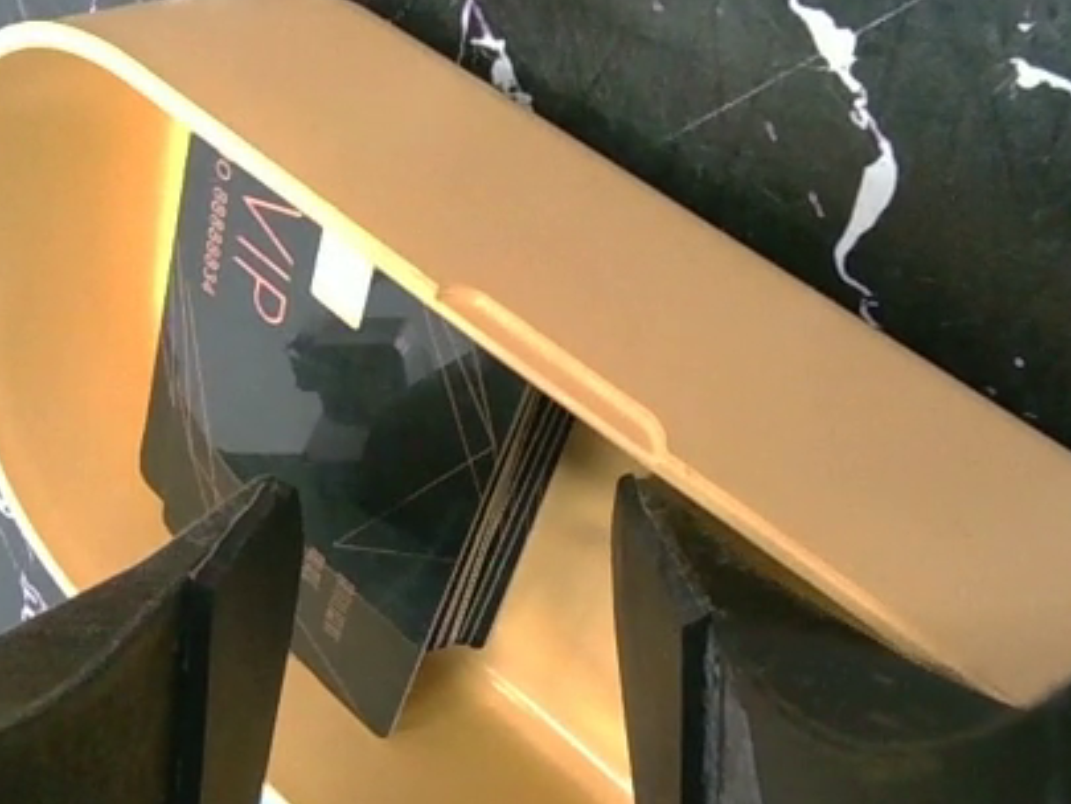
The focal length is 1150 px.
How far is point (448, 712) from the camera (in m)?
0.182
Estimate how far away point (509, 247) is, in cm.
11.1
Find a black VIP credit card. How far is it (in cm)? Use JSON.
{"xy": [323, 387], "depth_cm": 14.9}
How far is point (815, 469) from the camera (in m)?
0.098
